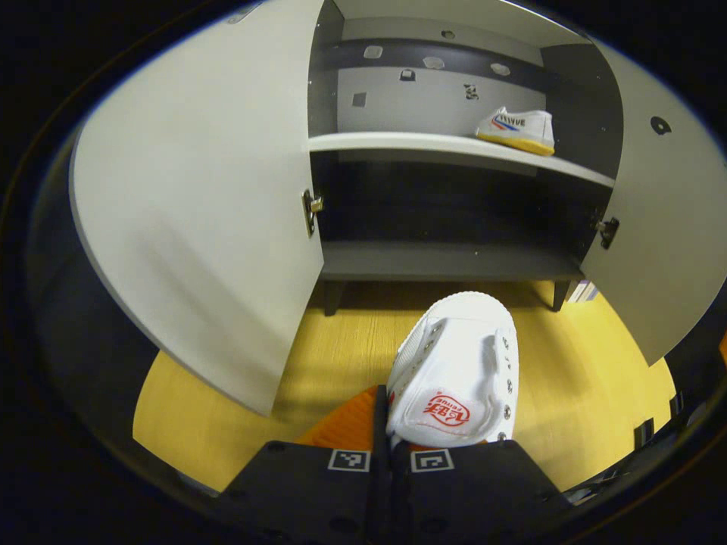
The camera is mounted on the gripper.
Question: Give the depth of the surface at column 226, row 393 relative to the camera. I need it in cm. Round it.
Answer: 13

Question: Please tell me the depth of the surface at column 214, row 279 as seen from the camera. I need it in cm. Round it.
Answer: 13

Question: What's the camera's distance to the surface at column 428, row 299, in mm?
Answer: 444

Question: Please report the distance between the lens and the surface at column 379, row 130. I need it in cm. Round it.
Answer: 46

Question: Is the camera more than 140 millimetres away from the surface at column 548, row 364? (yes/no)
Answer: Yes.

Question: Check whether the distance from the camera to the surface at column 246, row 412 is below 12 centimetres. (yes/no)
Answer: No.

